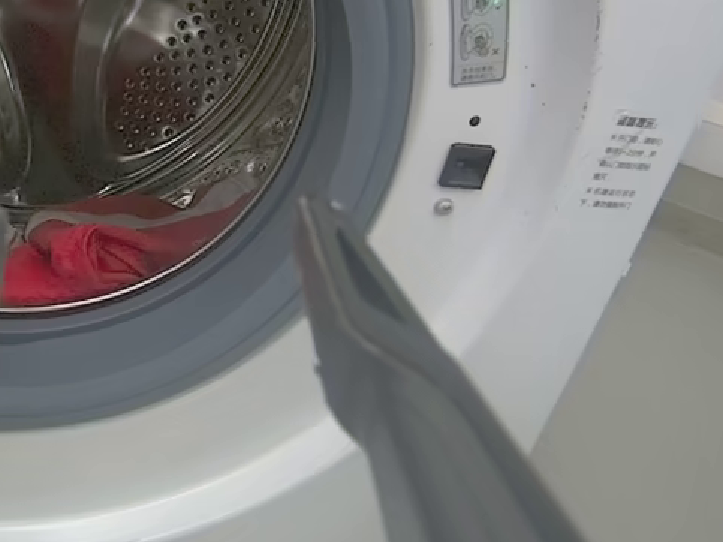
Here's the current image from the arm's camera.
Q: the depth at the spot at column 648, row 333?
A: It's roughly 129.6 cm from the lens.
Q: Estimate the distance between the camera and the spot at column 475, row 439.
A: Estimated at 7.5 cm.
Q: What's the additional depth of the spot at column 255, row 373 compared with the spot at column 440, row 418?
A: 32.6 cm more distance.
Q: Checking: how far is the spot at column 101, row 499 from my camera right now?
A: Somewhere near 41.2 cm.
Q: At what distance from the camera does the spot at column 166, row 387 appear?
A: The spot at column 166, row 387 sits about 37.9 cm away.
